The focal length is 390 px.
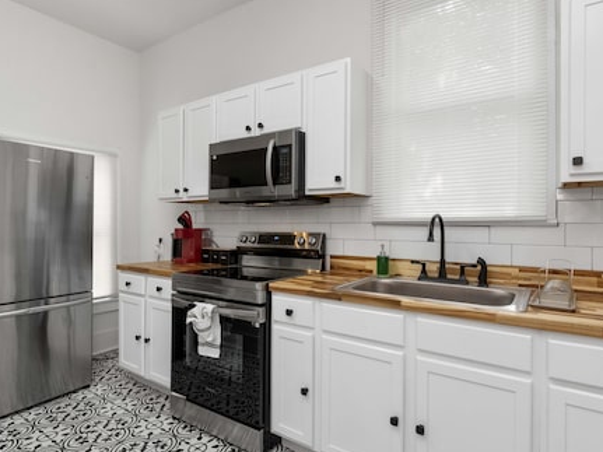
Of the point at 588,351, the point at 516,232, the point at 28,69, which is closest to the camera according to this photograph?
the point at 588,351

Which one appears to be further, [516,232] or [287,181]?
[287,181]

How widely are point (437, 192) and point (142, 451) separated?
7.38 ft

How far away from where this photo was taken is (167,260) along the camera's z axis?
381 cm

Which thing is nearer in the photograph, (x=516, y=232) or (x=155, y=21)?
(x=516, y=232)

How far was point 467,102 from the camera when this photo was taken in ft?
7.10

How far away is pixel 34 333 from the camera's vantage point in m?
2.79

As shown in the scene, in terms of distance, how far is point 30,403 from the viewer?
2.77 meters

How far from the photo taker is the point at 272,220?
3076 mm

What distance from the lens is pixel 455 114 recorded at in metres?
2.21

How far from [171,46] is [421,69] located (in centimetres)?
267

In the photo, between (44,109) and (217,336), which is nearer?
(217,336)

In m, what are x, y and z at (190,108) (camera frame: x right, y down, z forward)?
(-0.87, -0.94, 3.15)

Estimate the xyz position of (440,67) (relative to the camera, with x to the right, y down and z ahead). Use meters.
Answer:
(0.82, -0.94, 2.26)

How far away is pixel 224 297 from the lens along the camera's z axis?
2282mm

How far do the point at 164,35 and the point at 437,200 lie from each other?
3158 mm

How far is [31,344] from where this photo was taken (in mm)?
2781

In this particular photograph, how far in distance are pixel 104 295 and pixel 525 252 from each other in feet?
12.2

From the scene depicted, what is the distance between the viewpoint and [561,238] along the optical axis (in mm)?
1892

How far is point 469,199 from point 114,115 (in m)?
3.52

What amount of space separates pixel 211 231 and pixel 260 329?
1.56m

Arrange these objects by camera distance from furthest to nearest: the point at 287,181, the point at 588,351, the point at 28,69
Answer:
the point at 28,69, the point at 287,181, the point at 588,351

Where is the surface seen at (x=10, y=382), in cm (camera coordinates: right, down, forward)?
(-190, 103, 267)
